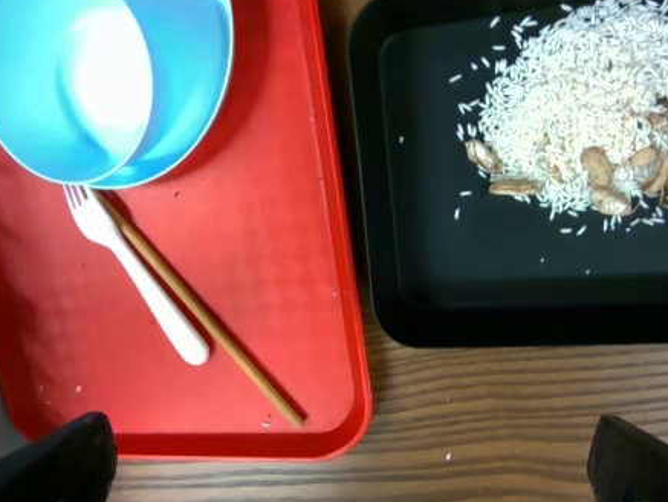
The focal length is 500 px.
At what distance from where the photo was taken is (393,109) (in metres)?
0.287

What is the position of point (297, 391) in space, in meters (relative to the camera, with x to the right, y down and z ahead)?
(-0.025, 0.097, 0.344)

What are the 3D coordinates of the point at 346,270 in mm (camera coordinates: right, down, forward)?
(8, 12, 304)

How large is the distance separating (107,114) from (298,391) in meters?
0.226

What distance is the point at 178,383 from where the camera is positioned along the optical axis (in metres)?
0.368

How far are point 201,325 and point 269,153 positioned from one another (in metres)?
0.131

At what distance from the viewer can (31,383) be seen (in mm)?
404

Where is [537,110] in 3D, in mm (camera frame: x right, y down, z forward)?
(110, -76, 265)

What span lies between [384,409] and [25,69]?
316mm

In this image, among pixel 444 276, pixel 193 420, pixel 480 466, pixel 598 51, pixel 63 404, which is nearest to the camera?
pixel 598 51

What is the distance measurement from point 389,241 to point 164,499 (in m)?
0.283

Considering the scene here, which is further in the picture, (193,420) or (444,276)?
(193,420)

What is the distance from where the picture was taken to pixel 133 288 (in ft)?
1.183

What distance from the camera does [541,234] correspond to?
0.281 meters

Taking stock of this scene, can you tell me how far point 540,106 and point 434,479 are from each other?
0.813 ft

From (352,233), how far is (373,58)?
4.05 inches

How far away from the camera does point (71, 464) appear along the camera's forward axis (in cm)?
8.1

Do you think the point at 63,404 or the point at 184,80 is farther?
the point at 63,404

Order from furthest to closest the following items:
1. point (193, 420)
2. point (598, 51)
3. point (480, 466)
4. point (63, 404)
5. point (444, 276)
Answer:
point (63, 404) > point (193, 420) > point (480, 466) > point (444, 276) > point (598, 51)

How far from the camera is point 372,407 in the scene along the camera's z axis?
12.48 inches

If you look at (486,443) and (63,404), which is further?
(63,404)

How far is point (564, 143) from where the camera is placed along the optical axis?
0.261 meters

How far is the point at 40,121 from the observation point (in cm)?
32.3
